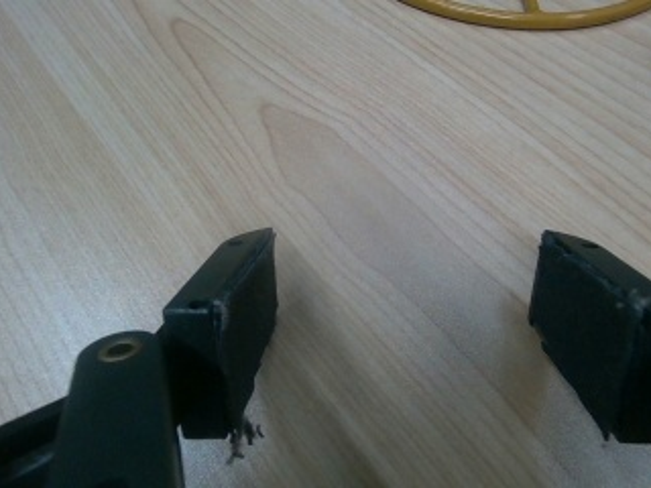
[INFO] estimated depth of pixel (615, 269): 70 millimetres
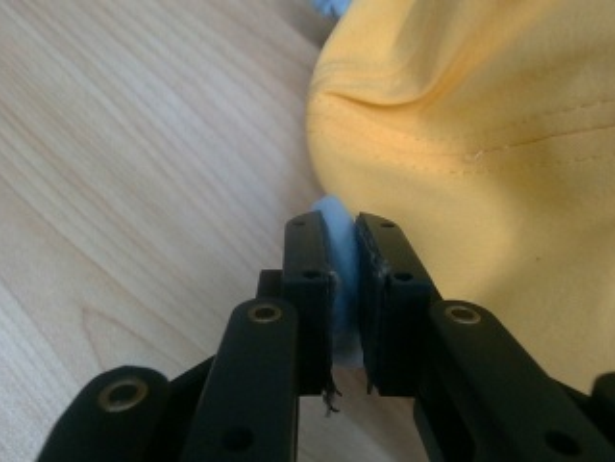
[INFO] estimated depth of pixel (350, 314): 94 millimetres
